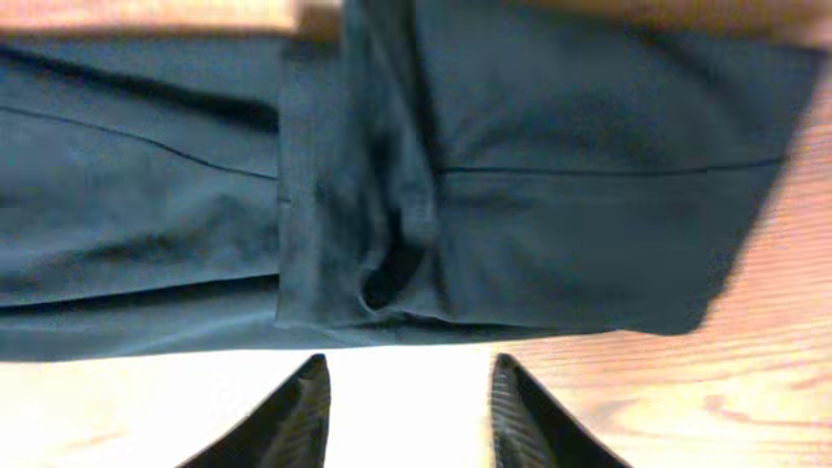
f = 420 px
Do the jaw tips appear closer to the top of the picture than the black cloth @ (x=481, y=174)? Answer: no
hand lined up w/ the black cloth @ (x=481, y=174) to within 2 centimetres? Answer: no
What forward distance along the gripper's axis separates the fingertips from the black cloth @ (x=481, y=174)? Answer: 100 millimetres
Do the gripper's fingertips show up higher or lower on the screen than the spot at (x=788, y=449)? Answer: higher
